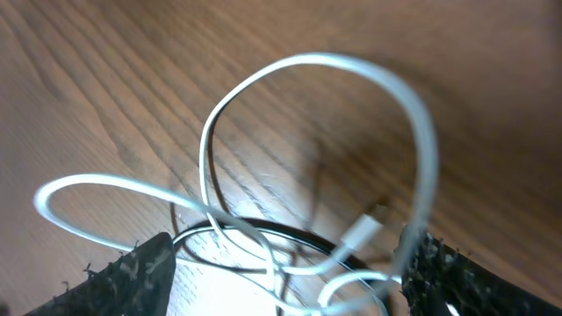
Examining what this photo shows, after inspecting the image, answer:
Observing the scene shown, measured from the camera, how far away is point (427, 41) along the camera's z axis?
0.407ft

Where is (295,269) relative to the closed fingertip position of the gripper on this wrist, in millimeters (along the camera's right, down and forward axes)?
(9, 23, 51)

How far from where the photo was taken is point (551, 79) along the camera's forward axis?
11.1 cm

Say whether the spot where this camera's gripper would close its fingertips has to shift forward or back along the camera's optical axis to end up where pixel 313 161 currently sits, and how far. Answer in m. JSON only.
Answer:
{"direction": "forward", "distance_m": 0.047}

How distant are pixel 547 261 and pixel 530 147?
1.80 inches

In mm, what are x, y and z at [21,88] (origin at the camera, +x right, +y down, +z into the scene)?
(-190, -51, 208)

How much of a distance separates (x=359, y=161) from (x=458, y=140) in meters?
0.042

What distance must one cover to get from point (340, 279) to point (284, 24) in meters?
0.130

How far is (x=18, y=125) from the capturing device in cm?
21.1

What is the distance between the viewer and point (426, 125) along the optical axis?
0.411 feet

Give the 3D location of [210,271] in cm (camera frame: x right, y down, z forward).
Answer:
(-3.9, 6.5, 16.1)

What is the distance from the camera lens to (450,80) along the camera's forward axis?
0.400 ft

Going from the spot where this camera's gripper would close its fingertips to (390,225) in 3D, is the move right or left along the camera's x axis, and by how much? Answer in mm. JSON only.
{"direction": "right", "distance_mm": 52}

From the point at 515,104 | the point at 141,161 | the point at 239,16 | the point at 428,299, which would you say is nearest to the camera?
the point at 428,299

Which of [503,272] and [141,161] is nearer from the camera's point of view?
[503,272]

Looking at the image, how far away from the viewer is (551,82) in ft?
0.364

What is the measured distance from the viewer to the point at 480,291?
62mm

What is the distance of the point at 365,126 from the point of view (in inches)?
5.25

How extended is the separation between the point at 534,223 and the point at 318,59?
0.115 metres

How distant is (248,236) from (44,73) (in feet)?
0.617

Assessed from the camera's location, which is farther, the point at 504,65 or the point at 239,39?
the point at 239,39

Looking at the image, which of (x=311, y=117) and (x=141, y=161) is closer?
(x=311, y=117)

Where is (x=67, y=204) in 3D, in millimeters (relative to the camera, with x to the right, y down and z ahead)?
(-147, 33, 197)

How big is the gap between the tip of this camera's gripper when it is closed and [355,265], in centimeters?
5.8

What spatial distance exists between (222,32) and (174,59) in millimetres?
34

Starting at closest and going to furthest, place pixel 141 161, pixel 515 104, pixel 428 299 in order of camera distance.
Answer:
pixel 428 299 < pixel 515 104 < pixel 141 161

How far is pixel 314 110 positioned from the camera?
0.141 meters
